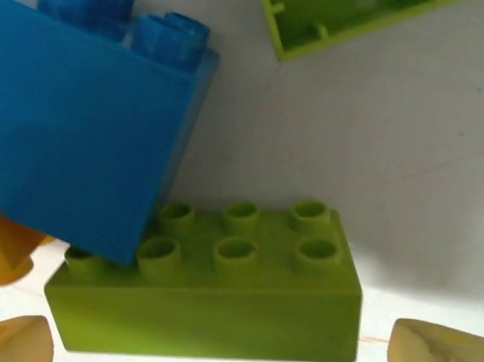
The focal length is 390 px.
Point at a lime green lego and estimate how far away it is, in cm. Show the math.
Position in the image: (249, 282)
Edges: (49, 281), (358, 281)
Span in pixels = 358 - 49 = 309 px
True span ≈ 6.1 cm
Depth = focal length × true span / span in pixels = 390 × 6.1 / 309 = 7.7 cm
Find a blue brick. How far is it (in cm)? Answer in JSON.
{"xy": [94, 95], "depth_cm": 6.0}
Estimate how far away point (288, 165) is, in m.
0.09
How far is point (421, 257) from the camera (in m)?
0.10
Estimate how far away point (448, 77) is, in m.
0.08
